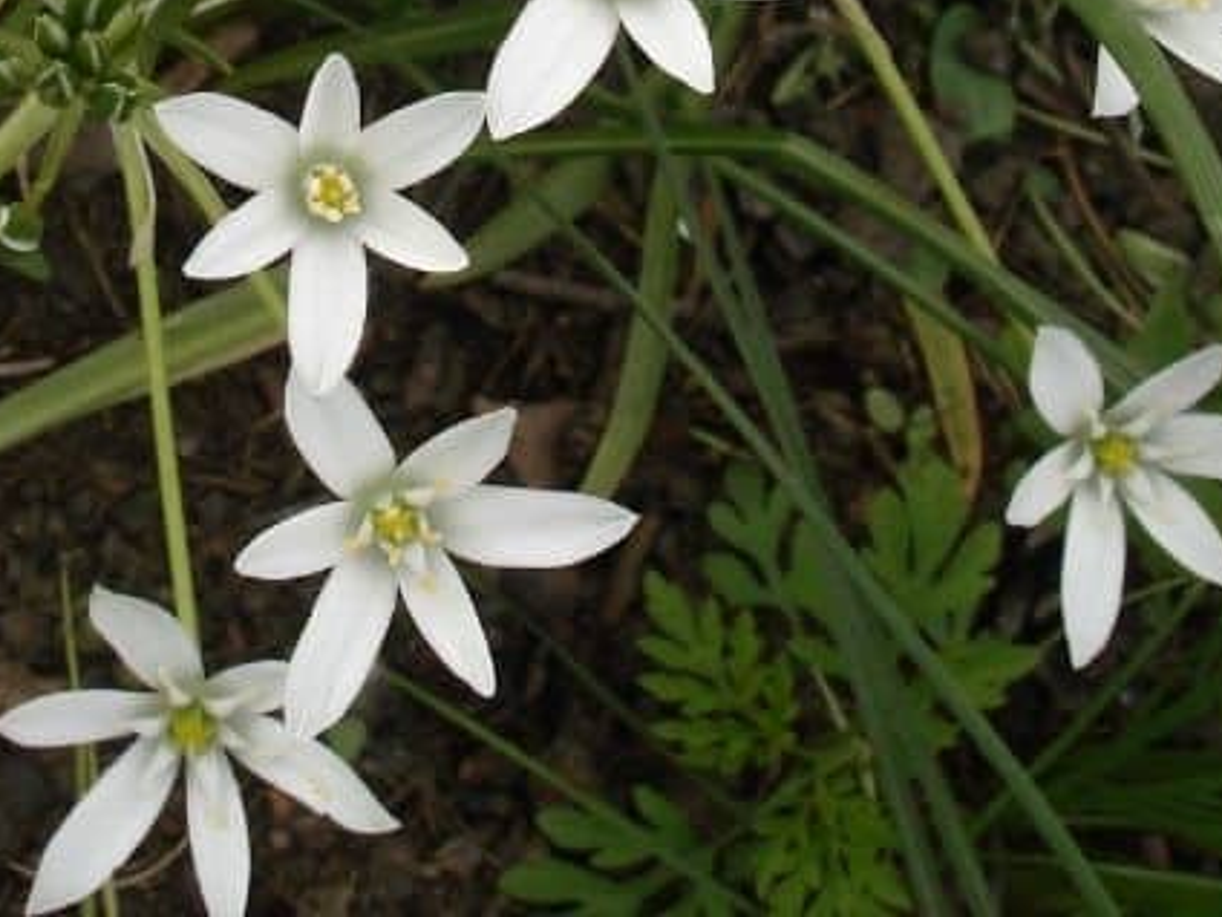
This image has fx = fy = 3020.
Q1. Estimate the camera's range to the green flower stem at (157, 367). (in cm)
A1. approximately 27.2 cm

